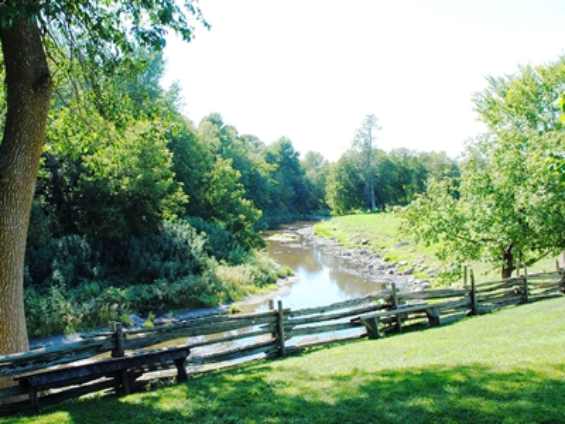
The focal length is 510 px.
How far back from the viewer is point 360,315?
11.7 m

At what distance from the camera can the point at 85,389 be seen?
23.4ft

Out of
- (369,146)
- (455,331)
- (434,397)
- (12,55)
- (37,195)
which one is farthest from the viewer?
(369,146)

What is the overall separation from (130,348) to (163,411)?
2.52 meters

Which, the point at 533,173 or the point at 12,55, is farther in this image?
the point at 533,173

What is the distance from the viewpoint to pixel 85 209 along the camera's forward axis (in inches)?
962

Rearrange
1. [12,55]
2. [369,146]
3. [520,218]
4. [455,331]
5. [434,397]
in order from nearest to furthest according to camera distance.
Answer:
1. [434,397]
2. [12,55]
3. [455,331]
4. [520,218]
5. [369,146]

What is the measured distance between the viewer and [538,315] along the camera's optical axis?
38.4ft

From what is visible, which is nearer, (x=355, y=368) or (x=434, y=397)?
(x=434, y=397)

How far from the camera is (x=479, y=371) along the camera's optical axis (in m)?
6.47

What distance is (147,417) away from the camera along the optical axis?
18.3 ft

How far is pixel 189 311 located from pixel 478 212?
12023 millimetres

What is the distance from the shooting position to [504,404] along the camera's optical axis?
5072mm

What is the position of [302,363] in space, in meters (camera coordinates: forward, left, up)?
(8.54, -0.34, -2.53)

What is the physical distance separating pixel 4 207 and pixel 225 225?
2640 cm

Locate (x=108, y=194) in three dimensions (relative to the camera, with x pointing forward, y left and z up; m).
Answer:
(24.53, 8.42, 0.85)

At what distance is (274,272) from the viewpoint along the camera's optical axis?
94.4 ft

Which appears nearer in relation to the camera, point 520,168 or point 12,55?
point 12,55

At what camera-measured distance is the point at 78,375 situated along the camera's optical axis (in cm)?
670

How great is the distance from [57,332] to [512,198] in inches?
638

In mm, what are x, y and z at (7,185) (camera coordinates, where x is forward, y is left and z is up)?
(6453, 3503, 333)

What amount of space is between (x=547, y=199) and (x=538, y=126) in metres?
18.0

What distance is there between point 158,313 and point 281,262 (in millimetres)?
15062
